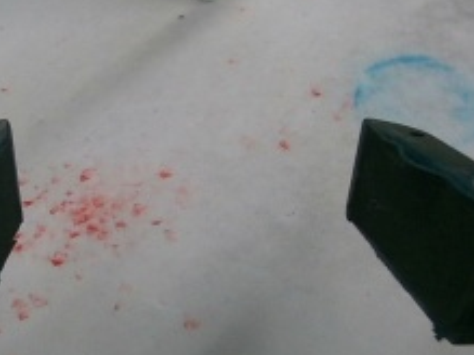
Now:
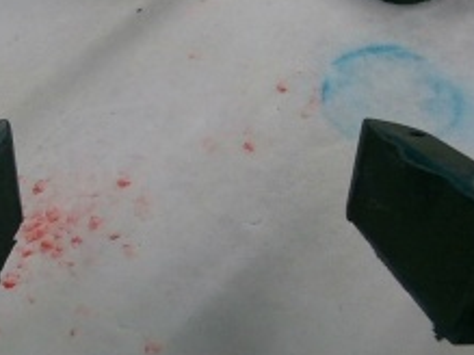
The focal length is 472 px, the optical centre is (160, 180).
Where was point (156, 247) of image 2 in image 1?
[196, 233]
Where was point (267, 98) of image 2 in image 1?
[302, 101]
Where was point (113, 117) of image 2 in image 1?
[156, 114]
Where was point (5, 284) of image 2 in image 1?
[52, 263]
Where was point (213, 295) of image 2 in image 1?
[248, 278]
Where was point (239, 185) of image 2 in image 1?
[274, 179]
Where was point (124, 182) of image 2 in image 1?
[166, 174]
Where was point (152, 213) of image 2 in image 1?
[192, 202]
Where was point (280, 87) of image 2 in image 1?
[314, 92]
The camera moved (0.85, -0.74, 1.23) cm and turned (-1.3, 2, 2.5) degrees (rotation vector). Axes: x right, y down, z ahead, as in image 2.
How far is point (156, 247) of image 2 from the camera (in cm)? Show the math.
Match in image 1: (196, 233)
Lens distortion: small
With the camera's turn undone = (196, 233) rotated by (1.3, -2, -2.5) degrees = (181, 221)
Shift in y = 221 − 247 = -26 px
Pixels from centre = 221 − 180 = 41 px
Depth = (focal length × move down − pixels from centre × move ahead) ÷ shift = (472 × (-0.74) − 41 × 1.23) ÷ (-26) = (-349.28 − 50.43) ÷ (-26) = -399.71 ÷ (-26) = 15.4 cm
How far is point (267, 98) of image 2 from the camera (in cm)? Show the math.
Match in image 1: (302, 101)
Lens distortion: small
With the camera's turn undone = (302, 101) rotated by (1.3, -2, -2.5) degrees = (281, 85)
Shift in x = 281 − 267 = 14 px
Pixels from centre = 281 − 160 = 121 px
Depth = (focal length × move right − pixels from centre × move ahead) ÷ shift = (472 × 0.85 − 121 × 1.23) ÷ 14 = (401.2 − 148.83) ÷ 14 = 252.37 ÷ 14 = 18.0 cm
